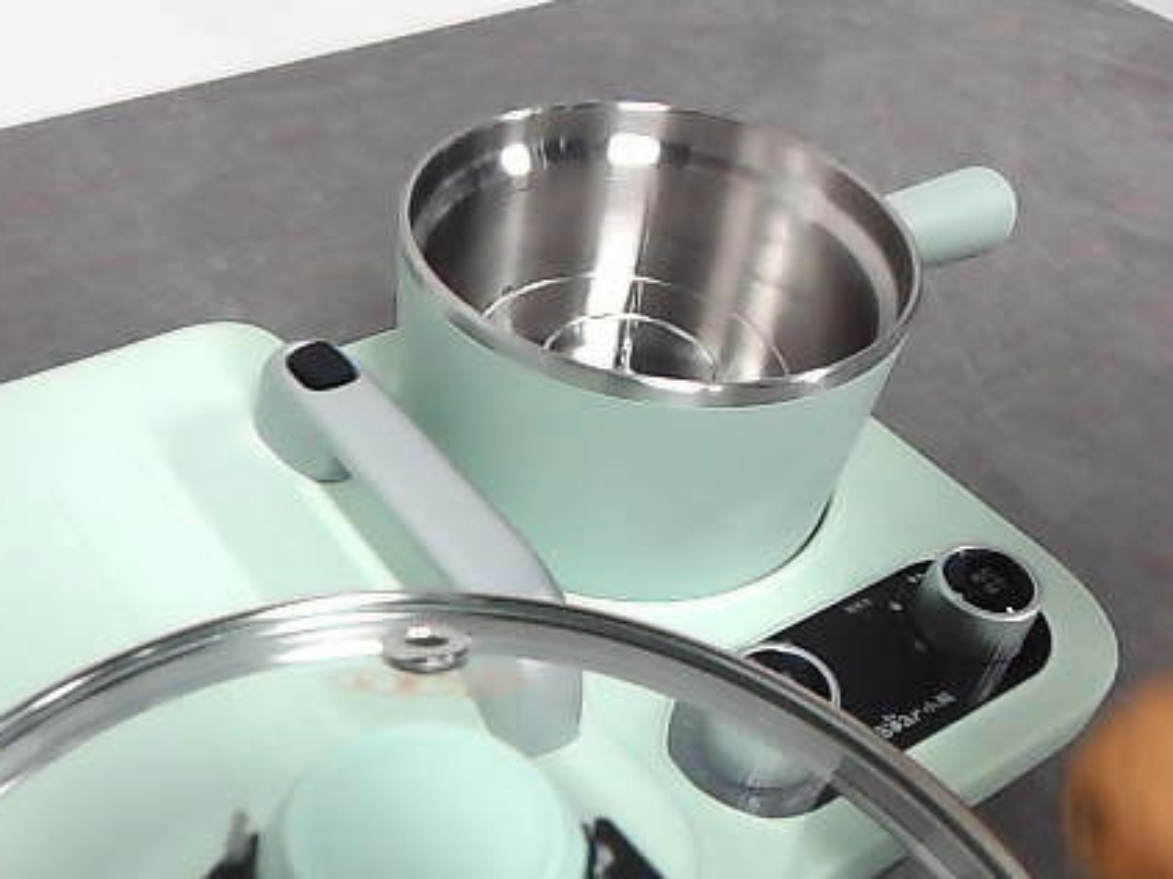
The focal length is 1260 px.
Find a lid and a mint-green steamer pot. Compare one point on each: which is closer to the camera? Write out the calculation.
Lid: at (345, 761), depth: about 11.7 cm
Mint-green steamer pot: at (661, 303), depth: about 45.0 cm
Comparison: 11.7 < 45.0
Answer: lid
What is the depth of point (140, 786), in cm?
18.1
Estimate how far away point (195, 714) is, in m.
0.186
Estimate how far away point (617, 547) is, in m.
0.374
